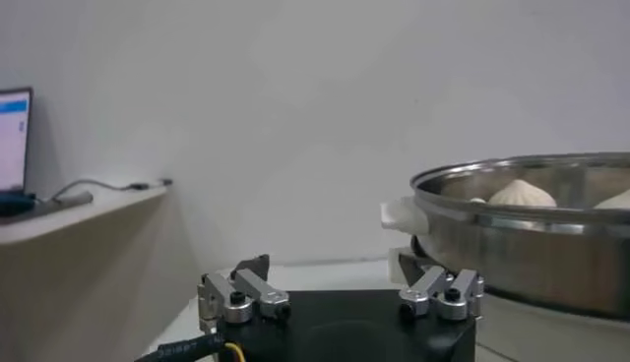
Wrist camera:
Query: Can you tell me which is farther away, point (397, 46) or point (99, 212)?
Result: Point (397, 46).
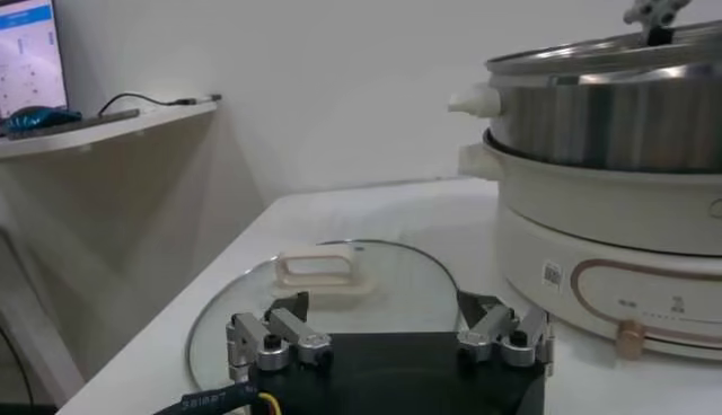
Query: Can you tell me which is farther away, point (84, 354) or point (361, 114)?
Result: Point (84, 354).
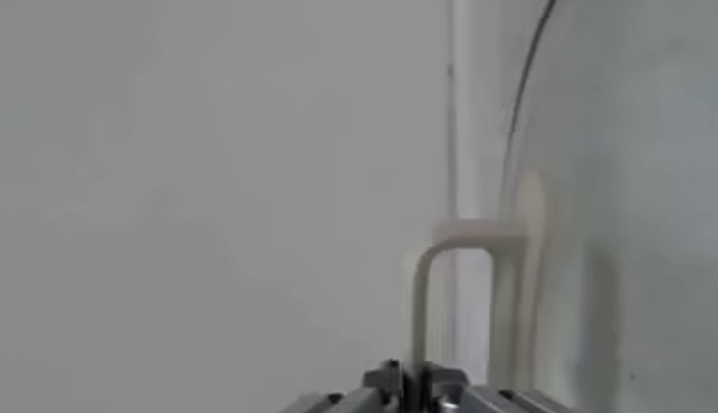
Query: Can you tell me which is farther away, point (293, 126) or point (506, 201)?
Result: Point (293, 126).
